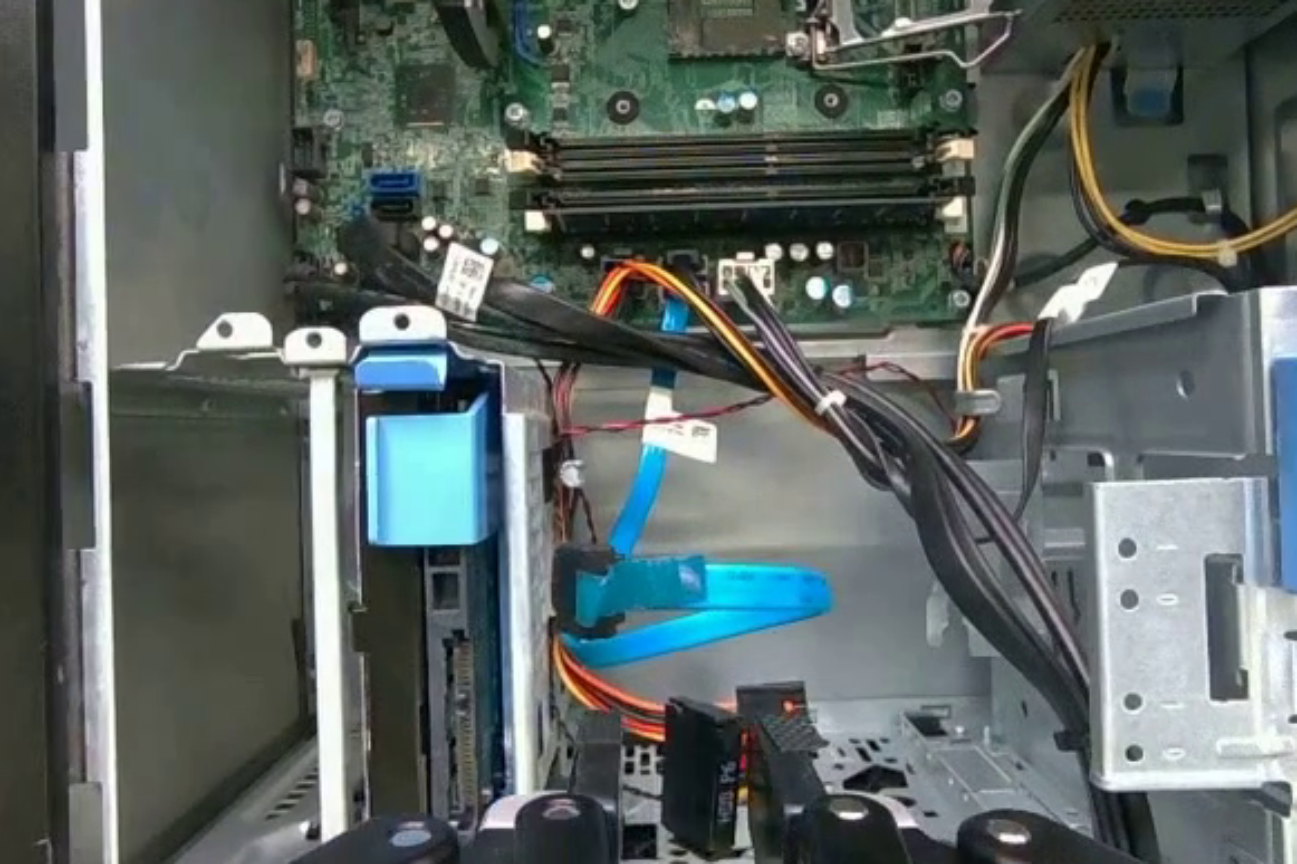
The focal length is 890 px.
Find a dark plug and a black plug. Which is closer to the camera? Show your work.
Dark plug: at (588, 588), depth ≈ 24.9 cm
Black plug: at (702, 771), depth ≈ 15.5 cm
Comparison: 15.5 < 24.9
Answer: black plug
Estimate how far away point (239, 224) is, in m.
0.277
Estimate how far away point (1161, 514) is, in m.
0.172
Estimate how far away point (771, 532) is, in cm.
33.6
